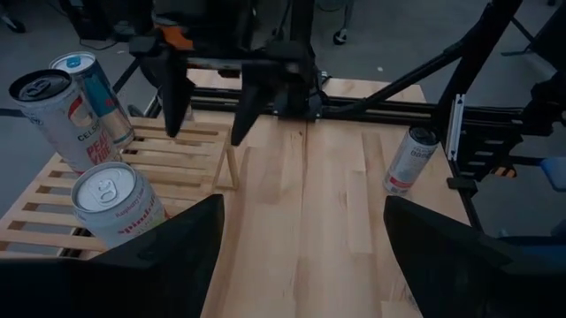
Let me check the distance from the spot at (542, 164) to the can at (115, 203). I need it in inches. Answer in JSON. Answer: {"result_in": 38.5}
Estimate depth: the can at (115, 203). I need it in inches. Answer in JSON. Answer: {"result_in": 9.6}
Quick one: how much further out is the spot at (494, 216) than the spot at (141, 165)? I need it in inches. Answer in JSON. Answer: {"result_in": 42.6}
